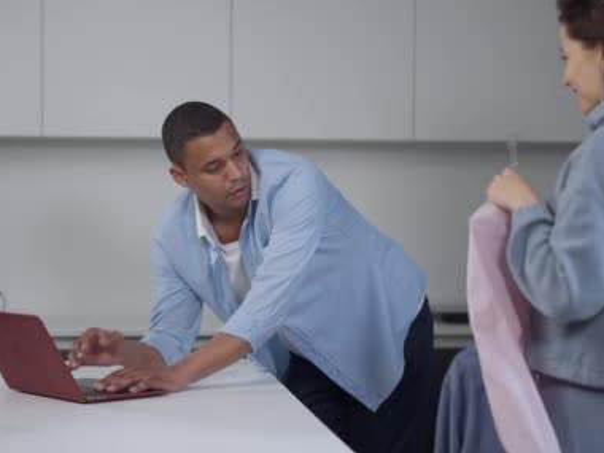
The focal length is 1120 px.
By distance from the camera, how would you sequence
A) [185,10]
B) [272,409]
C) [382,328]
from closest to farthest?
[272,409] → [382,328] → [185,10]

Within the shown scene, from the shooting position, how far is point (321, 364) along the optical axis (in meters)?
2.51

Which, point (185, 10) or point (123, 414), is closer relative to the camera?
point (123, 414)

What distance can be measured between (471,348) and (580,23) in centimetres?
67

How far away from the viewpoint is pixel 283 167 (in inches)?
96.4

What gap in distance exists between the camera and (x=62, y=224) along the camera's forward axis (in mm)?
4212

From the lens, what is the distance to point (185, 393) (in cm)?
223

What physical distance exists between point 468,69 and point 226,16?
2.89 ft

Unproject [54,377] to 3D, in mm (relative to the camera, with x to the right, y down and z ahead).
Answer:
(-473, 289, 2128)

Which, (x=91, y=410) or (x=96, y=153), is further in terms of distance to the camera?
(x=96, y=153)

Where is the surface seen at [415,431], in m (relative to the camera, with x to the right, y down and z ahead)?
(0.27, 0.49, 2.69)

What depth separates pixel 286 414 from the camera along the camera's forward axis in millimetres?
2003

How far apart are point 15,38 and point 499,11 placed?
170cm

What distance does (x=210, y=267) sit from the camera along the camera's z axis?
8.47 ft

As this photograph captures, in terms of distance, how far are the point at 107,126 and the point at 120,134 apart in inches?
2.0

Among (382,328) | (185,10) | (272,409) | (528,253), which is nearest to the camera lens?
(528,253)

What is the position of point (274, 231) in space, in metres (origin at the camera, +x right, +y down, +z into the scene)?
(-0.06, 0.01, 2.37)

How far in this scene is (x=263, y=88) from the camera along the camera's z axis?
3.92m

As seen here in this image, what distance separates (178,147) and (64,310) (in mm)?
1997

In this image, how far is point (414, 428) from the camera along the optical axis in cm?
269

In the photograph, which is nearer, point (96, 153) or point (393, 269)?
point (393, 269)

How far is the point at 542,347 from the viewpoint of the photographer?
1.85m

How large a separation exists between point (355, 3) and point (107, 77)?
35.5 inches
